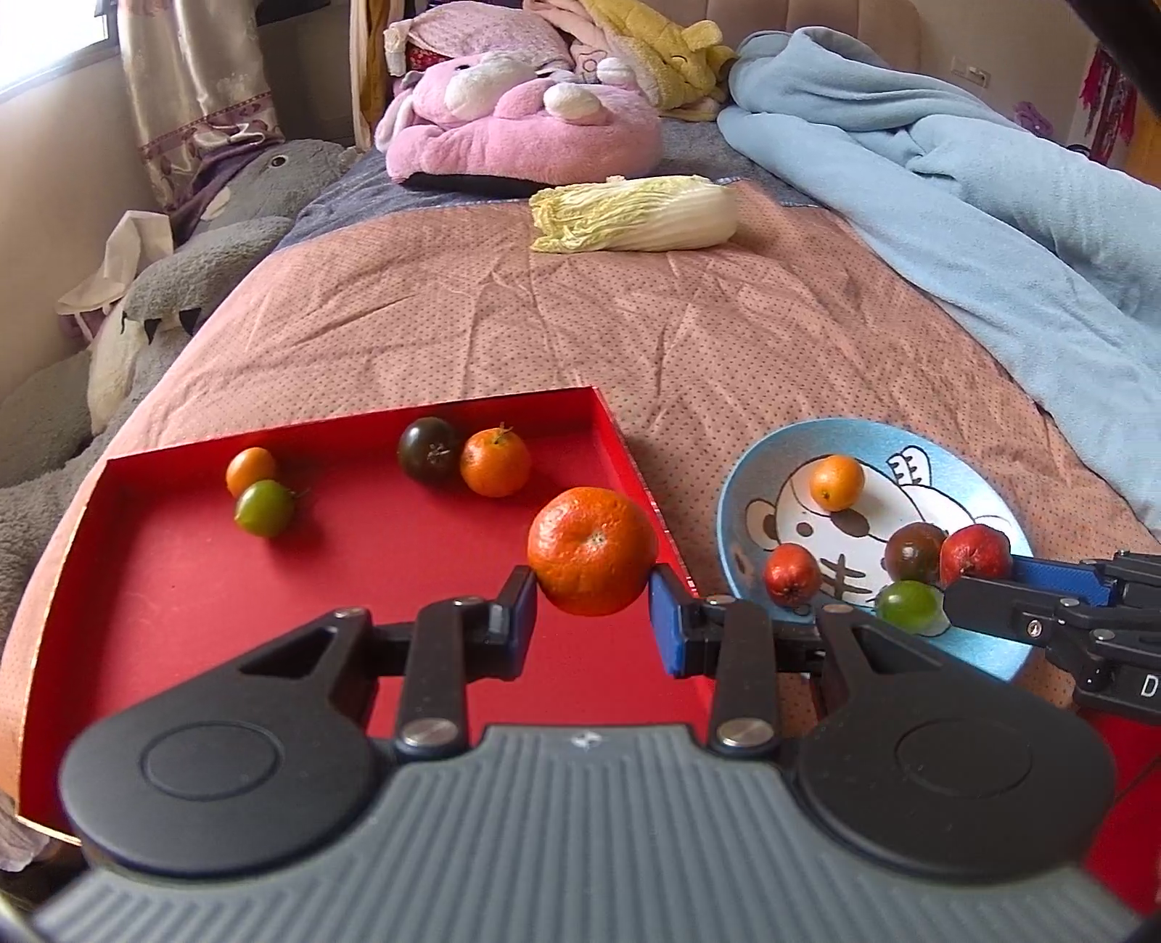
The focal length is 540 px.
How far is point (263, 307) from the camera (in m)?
0.419
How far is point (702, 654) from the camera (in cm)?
10.4
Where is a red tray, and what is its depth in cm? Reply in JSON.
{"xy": [218, 617], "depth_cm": 22.0}
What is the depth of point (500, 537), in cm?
27.4
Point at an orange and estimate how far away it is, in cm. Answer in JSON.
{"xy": [592, 548], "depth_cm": 15.2}
